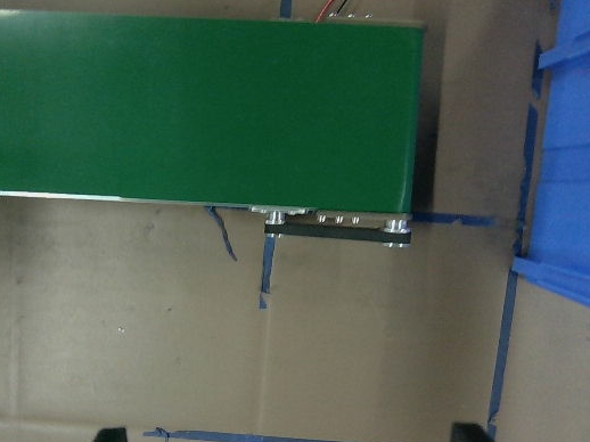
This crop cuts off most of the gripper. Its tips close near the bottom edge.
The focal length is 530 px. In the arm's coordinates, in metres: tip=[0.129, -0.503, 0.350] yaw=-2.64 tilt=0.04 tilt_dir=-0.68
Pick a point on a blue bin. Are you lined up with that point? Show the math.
Blue bin: at (567, 259)
Going straight down, the gripper lands at: (267, 280)
Offset right in the picture ≈ 0.247 m
Offset up in the picture ≈ 0.024 m
Picture right, in the arm's axes = (cos(yaw), sin(yaw)) = (cos(-2.64), sin(-2.64)) = (-0.877, -0.481)
Picture up, in the arm's axes = (-sin(yaw), cos(yaw)) = (0.481, -0.877)
Move = offset right * picture right + offset up * picture up = 0.247 * (-0.877, -0.481) + 0.024 * (0.481, -0.877) = (-0.205, -0.140) m
Target = tip + move = (0.129, -0.503) + (-0.205, -0.140) = (-0.076, -0.643) m
Length of the move = sqrt((-0.205)^2 + (-0.140)^2) = 0.248 m
Lined up (within 0.02 m)? 0.248 >= 0.02, so no
